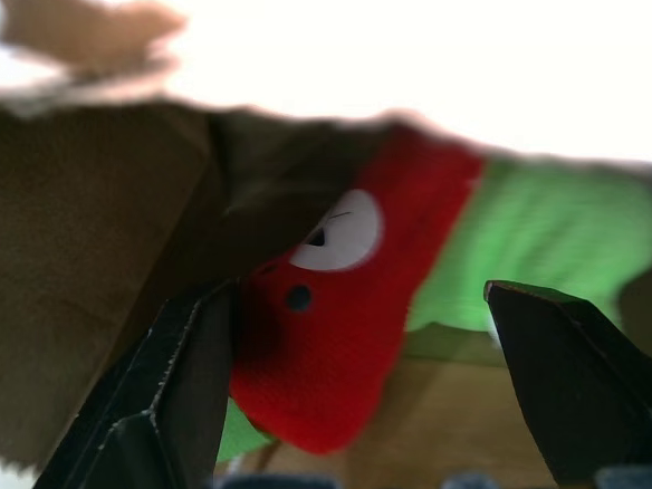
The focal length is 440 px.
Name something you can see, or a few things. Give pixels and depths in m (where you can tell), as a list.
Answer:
- red toy (337, 309): 0.101 m
- green toy (536, 253)

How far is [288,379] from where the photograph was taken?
9.3cm

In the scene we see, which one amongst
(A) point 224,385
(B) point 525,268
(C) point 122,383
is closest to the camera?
(C) point 122,383

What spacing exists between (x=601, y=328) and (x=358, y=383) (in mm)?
50

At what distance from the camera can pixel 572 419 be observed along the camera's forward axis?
73 millimetres

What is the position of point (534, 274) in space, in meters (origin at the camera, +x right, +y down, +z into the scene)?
(0.063, 0.009, 0.133)

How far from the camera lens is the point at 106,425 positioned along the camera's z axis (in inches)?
2.26

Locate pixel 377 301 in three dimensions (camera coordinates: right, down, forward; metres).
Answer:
(0.013, 0.014, 0.107)

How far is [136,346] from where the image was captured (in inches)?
2.68

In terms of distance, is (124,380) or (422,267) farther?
(422,267)

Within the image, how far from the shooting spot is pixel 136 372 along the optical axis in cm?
6.4

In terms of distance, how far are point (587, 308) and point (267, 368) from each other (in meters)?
0.063

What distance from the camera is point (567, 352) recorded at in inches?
2.93

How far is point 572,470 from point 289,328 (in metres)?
0.058

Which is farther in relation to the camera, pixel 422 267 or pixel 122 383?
pixel 422 267

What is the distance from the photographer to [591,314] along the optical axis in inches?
3.01

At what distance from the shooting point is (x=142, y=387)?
0.062 m

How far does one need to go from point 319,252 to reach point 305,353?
0.024 metres
